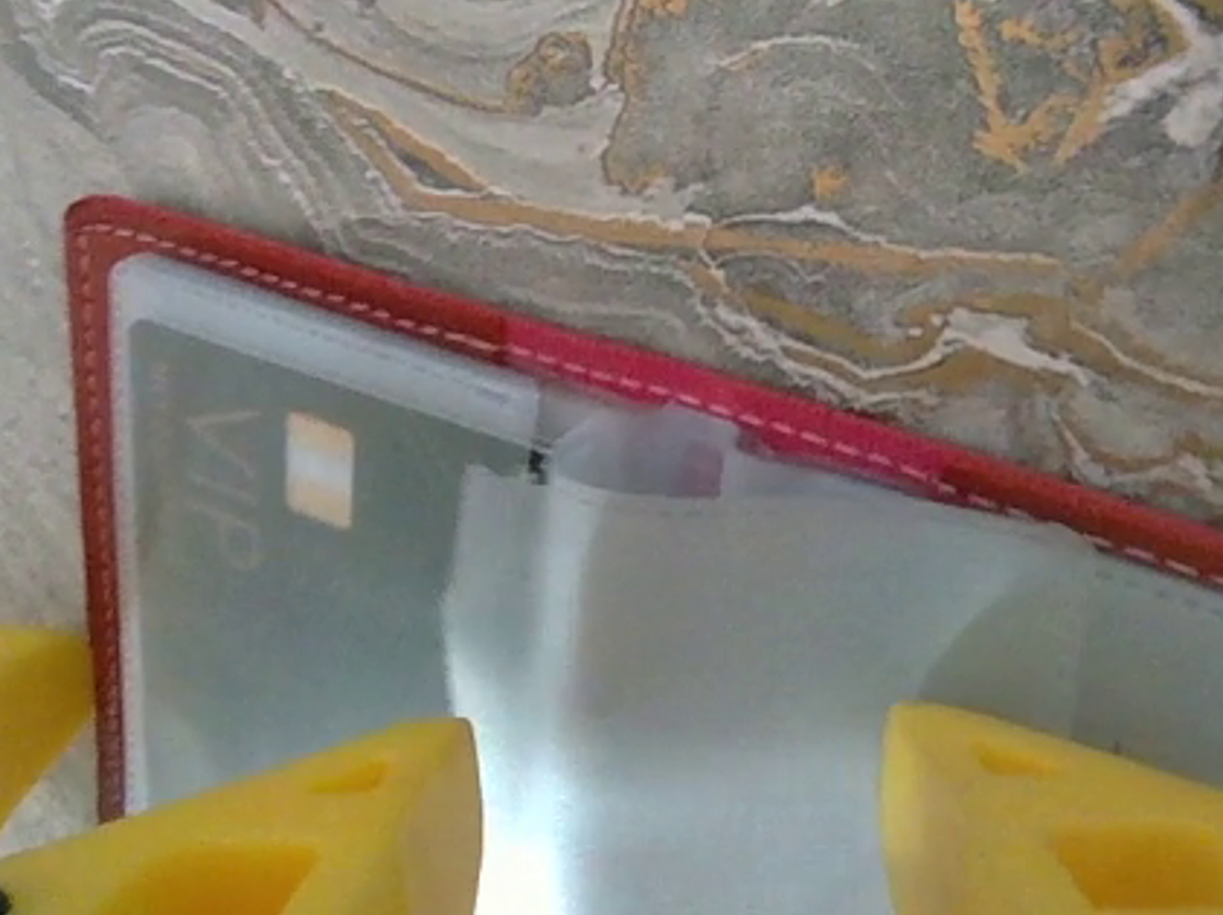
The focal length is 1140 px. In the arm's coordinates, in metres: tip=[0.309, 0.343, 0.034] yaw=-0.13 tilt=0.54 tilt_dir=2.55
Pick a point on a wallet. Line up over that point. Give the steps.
Wallet: pixel (384, 501)
Going straight down, the gripper lands at: (732, 709)
Gap right in the image ≈ -0.036 m
Gap up in the image ≈ 0.015 m
Image right, in the arm's axes = (cos(yaw), sin(yaw)) = (cos(-0.13), sin(-0.13)) = (0.992, -0.130)
Image up, in the arm's axes = (-sin(yaw), cos(yaw)) = (0.130, 0.992)
Move = gap right × image right + gap up × image up = -0.036 × (0.992, -0.130) + 0.015 × (0.130, 0.992) = (-0.034, 0.020) m
Goal = tip + move = (0.309, 0.343) + (-0.034, 0.020) = (0.275, 0.363) m
Distance to move = √((-0.034)² + 0.020²) = 0.039 m
Lined up before the move (within 0.02 m)? 0.039 ≥ 0.02, so no
